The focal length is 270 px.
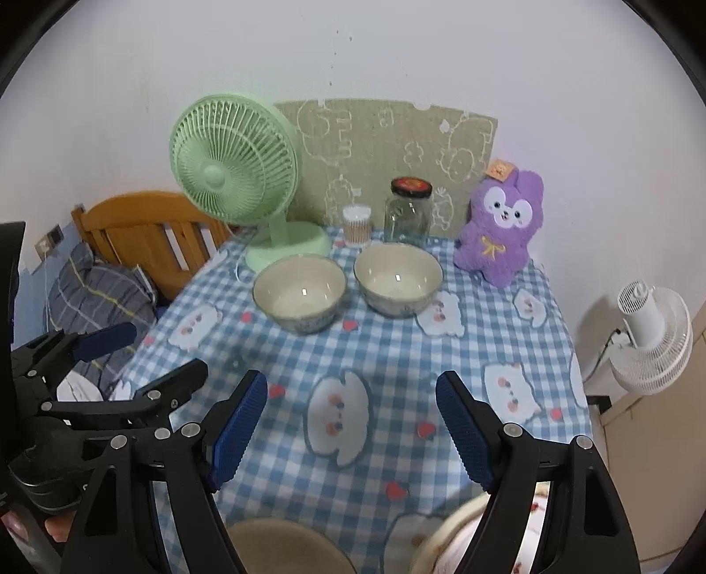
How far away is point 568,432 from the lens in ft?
0.81

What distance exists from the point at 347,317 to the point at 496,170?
369 mm

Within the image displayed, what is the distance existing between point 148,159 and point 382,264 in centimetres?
70.7

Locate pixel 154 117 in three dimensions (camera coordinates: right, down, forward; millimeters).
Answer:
(-495, -469, 427)

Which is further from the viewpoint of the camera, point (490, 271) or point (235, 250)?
point (235, 250)

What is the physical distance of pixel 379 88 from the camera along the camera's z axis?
1.201 feet

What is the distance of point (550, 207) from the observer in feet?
1.41

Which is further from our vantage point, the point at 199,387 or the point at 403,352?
the point at 403,352

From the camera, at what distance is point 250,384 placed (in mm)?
100

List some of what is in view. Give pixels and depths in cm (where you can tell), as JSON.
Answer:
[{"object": "green table fan", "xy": [234, 172], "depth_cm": 29.8}, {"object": "pale plate", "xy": [446, 543]}]

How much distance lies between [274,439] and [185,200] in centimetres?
61.6

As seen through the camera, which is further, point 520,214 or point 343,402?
point 520,214

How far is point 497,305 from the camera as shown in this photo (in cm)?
41.5

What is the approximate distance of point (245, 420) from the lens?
87mm

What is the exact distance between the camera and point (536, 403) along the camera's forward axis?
28.8 centimetres

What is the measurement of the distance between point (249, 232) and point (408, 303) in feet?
1.42

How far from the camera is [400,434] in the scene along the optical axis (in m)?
0.28

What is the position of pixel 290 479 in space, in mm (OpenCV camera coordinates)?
(-65, 188, 242)
